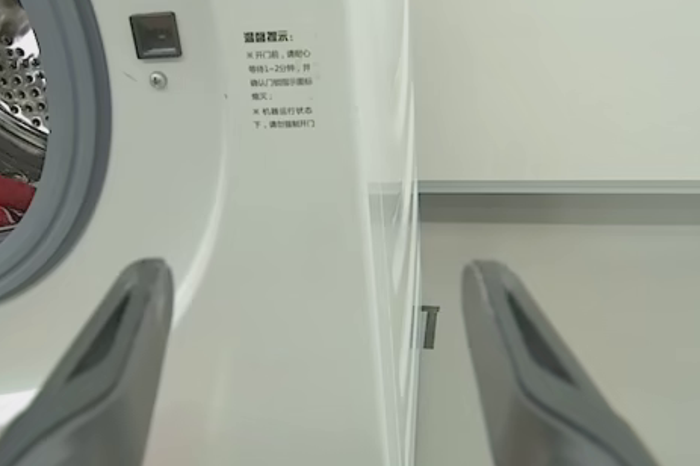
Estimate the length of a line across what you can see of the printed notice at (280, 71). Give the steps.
Physical size: about 4.2 cm
Edges: (278, 29), (284, 130)
Size in pixels = sqrt((284 - 278)^2 + (130 - 29)^2) = 101 px
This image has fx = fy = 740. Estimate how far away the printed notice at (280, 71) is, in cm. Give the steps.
Depth = focal length * physical size / size in pixels = 740 * 4.2 / 101 = 30.8 cm
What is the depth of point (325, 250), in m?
0.35
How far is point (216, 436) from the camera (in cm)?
43.0
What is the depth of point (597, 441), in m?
0.08
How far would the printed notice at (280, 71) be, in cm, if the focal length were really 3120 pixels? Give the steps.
Depth = focal length * physical size / size in pixels = 3120 * 4.2 / 101 = 129.7 cm
